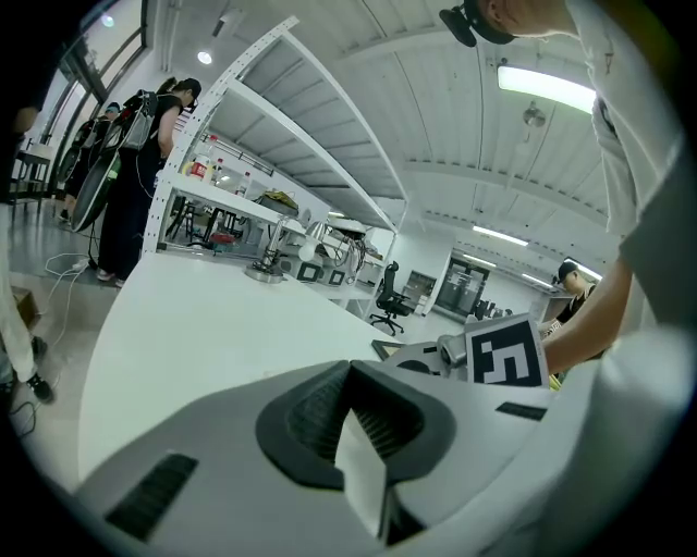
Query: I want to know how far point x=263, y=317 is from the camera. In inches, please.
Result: 13.0 inches.
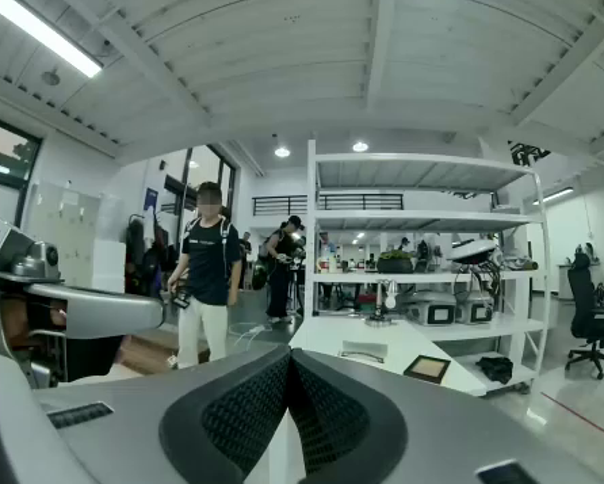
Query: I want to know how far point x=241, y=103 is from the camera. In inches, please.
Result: 79.7 inches.
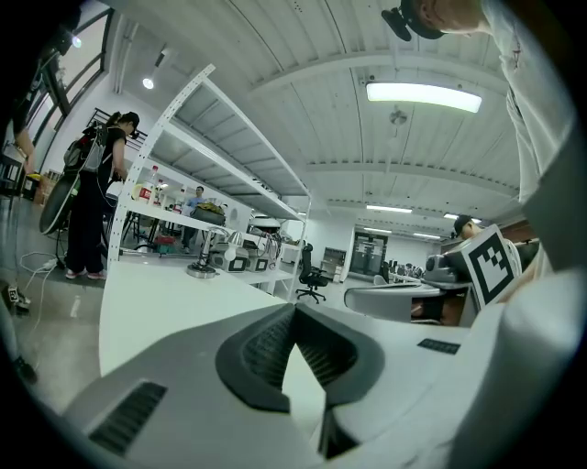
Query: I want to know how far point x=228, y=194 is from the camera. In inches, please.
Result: 57.4 inches.
